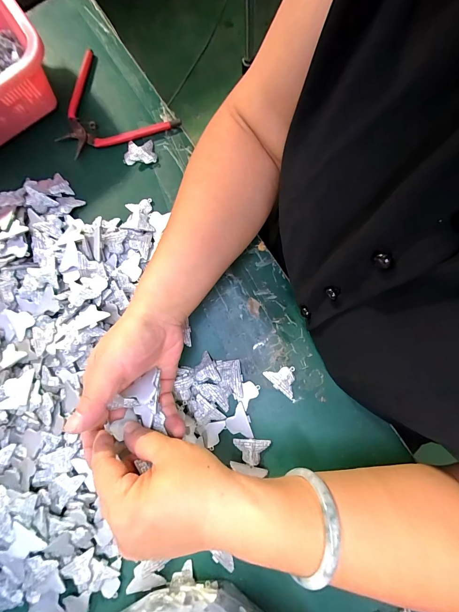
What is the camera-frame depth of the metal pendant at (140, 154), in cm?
33.6
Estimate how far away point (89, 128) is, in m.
0.336
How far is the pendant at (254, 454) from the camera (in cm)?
27.7
